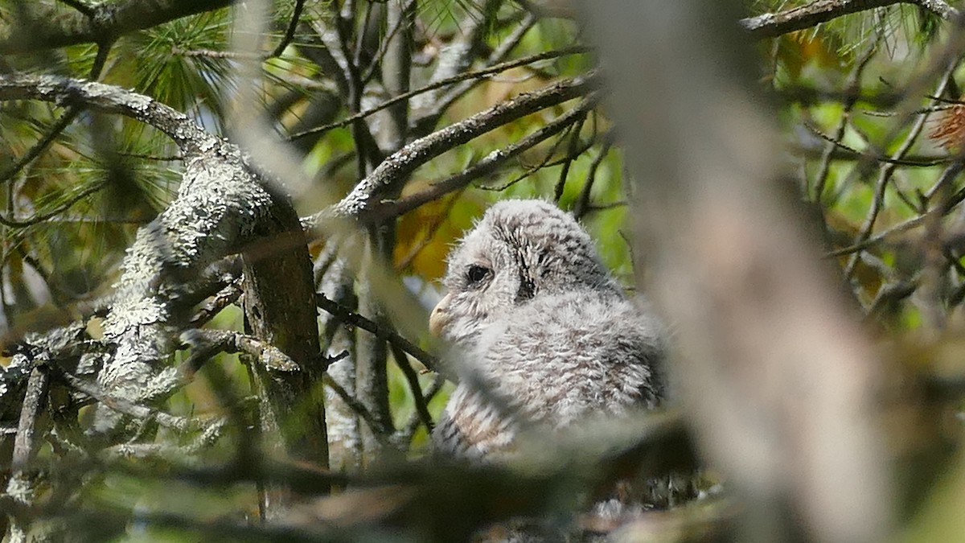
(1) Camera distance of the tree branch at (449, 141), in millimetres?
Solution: About 1001 millimetres.
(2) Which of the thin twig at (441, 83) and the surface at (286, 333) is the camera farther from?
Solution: The thin twig at (441, 83).
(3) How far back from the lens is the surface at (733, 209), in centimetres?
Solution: About 55.7 centimetres.
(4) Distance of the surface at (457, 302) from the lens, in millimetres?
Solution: About 1232 millimetres.
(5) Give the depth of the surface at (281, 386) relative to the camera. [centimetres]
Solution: About 92.2 centimetres.
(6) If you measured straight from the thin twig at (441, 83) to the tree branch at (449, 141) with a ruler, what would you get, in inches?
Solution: About 4.3 inches.
